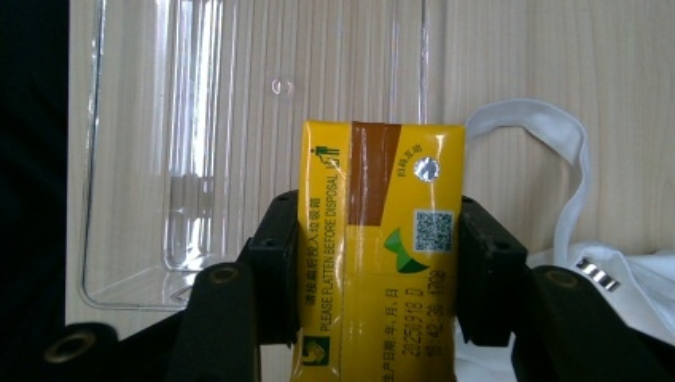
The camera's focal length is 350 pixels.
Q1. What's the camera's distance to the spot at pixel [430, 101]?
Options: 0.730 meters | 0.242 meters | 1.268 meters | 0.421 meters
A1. 0.242 meters

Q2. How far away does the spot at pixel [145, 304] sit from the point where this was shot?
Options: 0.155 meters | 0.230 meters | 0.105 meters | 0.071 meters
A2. 0.230 meters

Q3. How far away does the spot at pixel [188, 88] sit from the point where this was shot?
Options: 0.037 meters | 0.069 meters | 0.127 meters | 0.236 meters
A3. 0.236 meters

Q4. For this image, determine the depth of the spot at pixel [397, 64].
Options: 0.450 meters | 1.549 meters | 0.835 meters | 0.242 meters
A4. 0.242 meters

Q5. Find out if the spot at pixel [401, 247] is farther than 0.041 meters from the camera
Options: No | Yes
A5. Yes

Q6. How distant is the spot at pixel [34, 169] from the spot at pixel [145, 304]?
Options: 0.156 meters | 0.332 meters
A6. 0.156 meters

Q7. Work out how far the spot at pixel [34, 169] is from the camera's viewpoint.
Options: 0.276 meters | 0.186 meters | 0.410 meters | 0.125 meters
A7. 0.276 meters

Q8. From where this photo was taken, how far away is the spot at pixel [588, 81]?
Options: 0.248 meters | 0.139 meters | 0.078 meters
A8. 0.248 meters

